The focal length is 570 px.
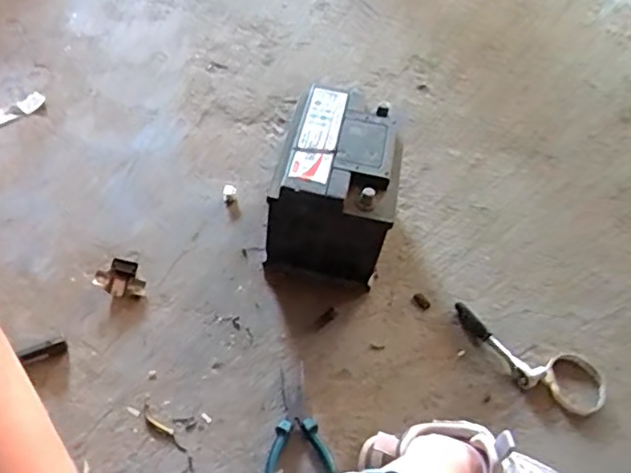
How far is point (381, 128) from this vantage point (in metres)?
0.815

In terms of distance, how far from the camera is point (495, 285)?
88.8cm

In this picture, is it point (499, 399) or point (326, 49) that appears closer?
point (499, 399)

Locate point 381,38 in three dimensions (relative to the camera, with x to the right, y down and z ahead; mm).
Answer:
(150, -455, 1319)

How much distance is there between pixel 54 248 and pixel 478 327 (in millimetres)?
643

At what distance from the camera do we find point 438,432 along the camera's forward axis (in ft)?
2.144

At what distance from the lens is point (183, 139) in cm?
104.3

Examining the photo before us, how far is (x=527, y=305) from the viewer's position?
866 millimetres

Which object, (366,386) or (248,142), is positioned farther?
(248,142)

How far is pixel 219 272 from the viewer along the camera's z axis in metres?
0.862

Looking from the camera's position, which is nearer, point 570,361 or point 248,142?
point 570,361

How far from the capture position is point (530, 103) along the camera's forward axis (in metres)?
1.196

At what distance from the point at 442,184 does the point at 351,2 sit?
1.988 ft

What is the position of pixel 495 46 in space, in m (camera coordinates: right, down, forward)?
(0.385, -0.407, 1.244)

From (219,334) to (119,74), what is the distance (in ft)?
1.973

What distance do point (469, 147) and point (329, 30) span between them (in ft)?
1.532

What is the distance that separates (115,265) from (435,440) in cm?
49.5

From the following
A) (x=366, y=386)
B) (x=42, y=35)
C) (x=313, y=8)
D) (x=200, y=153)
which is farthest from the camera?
(x=313, y=8)

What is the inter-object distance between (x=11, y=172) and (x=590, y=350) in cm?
94.3

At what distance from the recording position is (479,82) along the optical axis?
3.983ft

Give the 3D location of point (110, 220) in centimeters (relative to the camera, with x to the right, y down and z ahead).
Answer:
(-33.2, -2.7, 90.6)

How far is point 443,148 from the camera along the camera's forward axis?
1067 millimetres

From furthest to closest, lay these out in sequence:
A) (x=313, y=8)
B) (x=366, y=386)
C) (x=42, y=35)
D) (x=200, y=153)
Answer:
1. (x=313, y=8)
2. (x=42, y=35)
3. (x=200, y=153)
4. (x=366, y=386)
